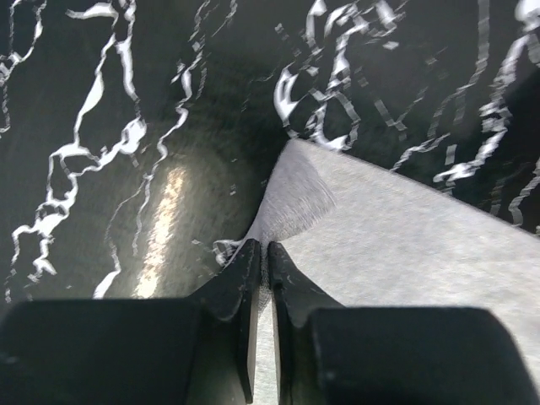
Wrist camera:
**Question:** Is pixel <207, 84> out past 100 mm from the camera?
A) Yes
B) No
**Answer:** A

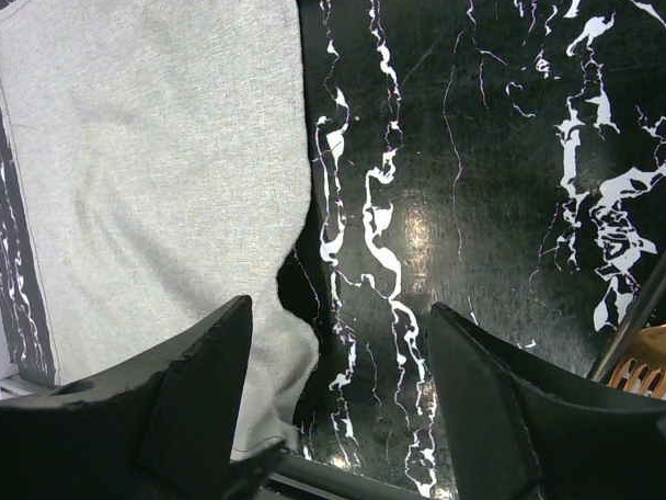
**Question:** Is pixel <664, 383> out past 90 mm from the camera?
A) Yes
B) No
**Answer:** A

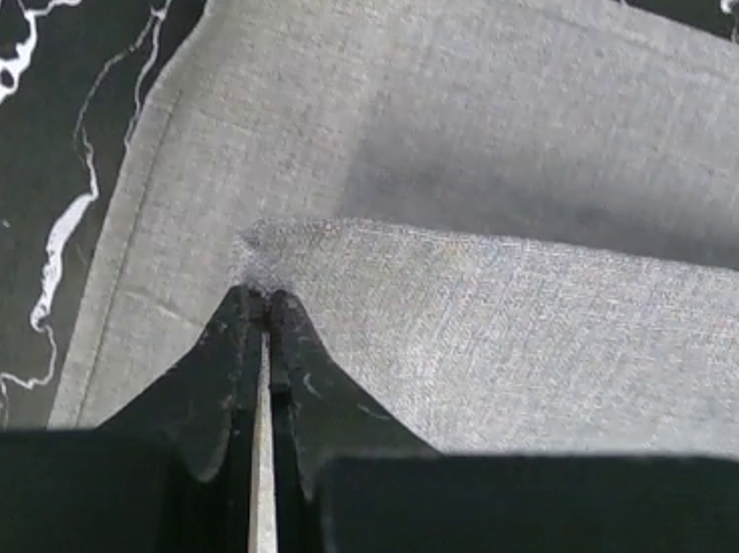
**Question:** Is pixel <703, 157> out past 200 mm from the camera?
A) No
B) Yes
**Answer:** B

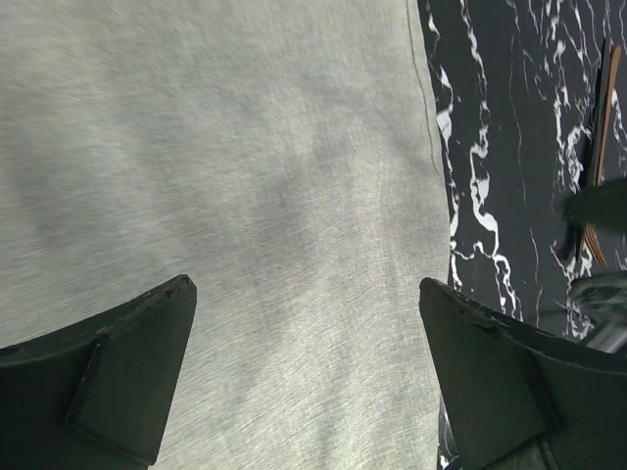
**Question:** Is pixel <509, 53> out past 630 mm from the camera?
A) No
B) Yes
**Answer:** A

